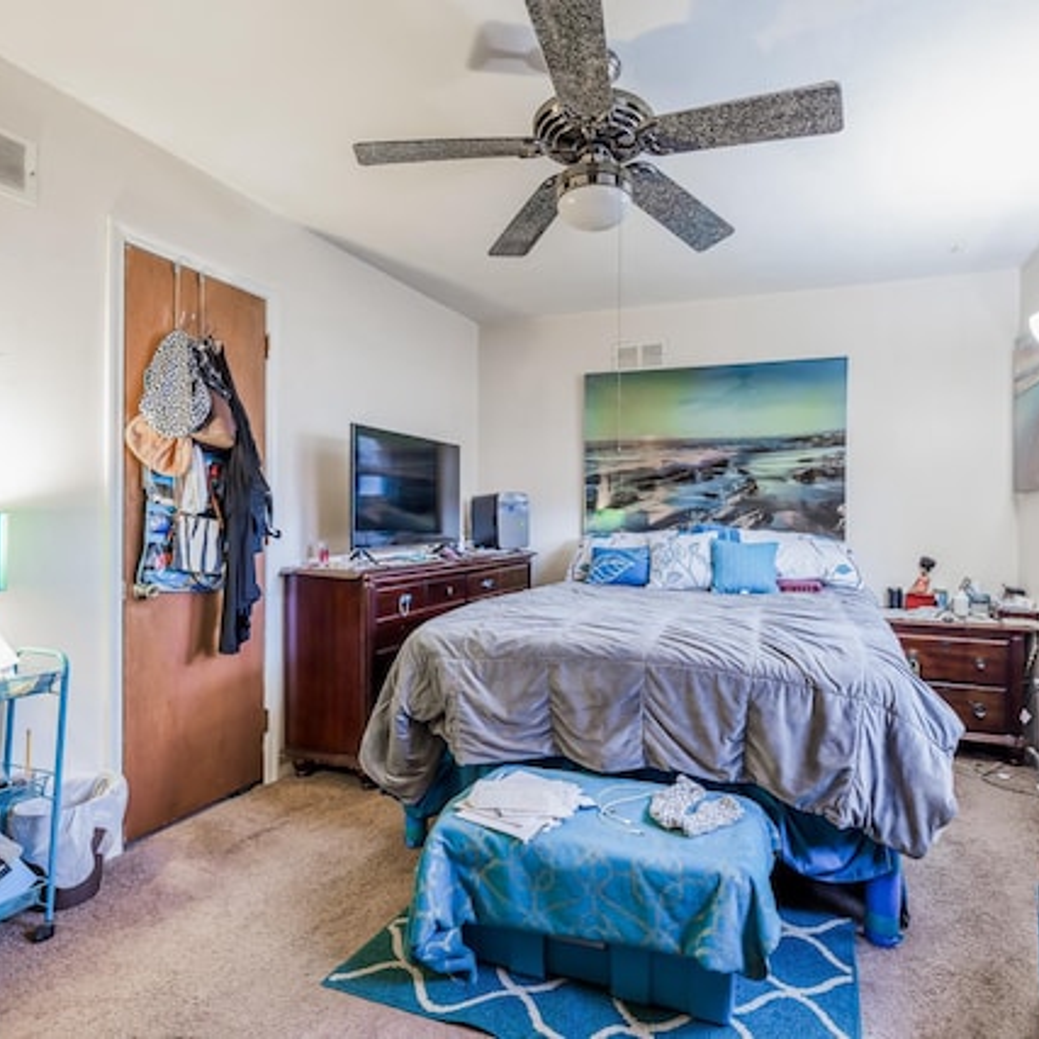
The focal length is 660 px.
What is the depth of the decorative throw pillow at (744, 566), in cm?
345.5
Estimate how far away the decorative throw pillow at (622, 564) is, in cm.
371.1
